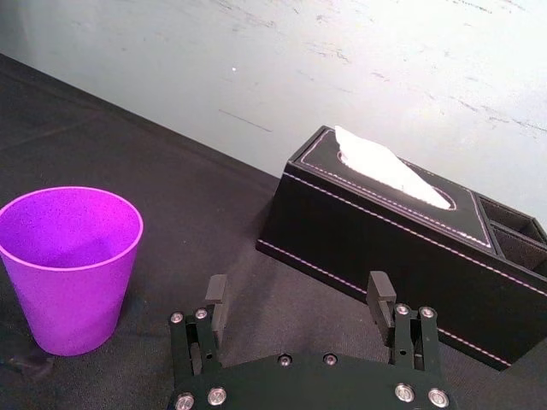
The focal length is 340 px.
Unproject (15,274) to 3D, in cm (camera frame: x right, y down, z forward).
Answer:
(-11.3, 2.8, 14.5)

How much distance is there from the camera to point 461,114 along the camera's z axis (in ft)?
1.841

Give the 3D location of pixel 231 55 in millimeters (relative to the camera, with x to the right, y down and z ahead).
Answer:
(-88, -300, 647)

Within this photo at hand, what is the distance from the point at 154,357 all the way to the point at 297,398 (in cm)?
13.0

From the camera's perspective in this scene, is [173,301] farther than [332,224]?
No

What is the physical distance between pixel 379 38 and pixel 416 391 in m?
0.574

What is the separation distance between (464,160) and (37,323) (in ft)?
2.088

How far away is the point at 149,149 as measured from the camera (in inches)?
15.73

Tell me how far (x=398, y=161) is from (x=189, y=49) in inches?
21.40

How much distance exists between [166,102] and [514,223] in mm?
678

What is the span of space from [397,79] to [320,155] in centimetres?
36.6

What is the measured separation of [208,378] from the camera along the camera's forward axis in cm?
11.8

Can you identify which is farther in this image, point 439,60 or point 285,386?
point 439,60

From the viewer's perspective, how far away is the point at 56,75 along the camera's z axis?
810 mm

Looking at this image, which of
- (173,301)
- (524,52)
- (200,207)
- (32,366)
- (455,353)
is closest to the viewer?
(32,366)

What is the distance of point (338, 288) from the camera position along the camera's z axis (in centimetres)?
30.2

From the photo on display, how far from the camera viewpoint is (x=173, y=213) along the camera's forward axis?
1.054ft

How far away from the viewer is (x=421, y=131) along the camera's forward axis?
1.946ft

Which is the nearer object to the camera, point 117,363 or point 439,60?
point 117,363

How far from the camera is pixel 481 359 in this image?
0.927ft

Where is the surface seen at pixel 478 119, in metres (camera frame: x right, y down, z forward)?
(0.335, -0.152, 0.556)

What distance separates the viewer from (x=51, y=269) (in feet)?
0.457

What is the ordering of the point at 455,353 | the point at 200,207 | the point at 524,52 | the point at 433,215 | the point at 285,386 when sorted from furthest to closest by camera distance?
the point at 524,52 > the point at 200,207 > the point at 455,353 > the point at 433,215 > the point at 285,386
